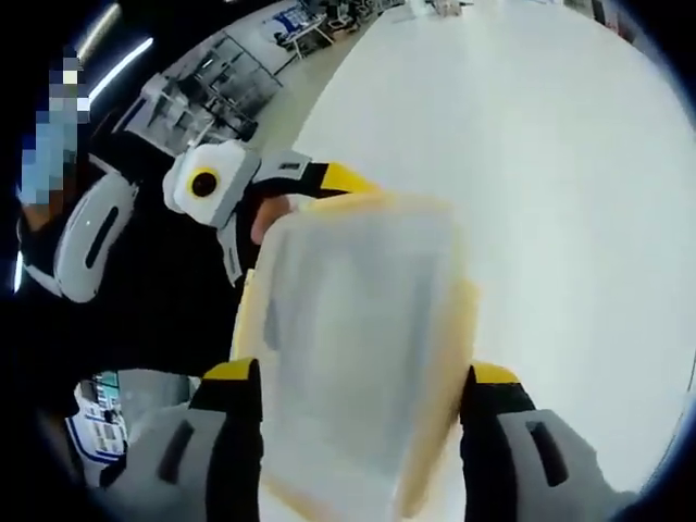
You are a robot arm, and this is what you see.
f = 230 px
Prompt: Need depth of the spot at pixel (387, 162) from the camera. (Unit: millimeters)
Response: About 238 mm.

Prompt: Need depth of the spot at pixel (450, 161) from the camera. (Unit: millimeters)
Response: About 199 mm.

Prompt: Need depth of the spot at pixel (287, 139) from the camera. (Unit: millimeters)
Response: About 2182 mm.

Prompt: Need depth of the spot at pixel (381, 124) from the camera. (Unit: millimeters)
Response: About 269 mm.

